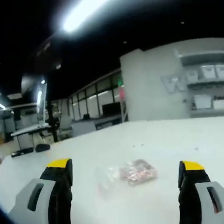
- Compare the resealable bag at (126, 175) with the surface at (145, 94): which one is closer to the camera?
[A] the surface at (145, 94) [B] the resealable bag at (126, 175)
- [B] the resealable bag at (126, 175)
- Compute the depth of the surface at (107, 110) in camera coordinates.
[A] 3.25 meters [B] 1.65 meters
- [A] 3.25 meters
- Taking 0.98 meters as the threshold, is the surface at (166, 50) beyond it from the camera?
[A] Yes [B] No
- [A] Yes
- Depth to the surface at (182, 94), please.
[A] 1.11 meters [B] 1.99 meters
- [B] 1.99 meters
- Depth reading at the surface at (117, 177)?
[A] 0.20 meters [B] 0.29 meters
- [A] 0.20 meters
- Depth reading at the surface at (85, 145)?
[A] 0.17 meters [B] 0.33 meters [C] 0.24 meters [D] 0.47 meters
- [D] 0.47 meters
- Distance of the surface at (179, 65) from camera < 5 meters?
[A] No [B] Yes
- [B] Yes
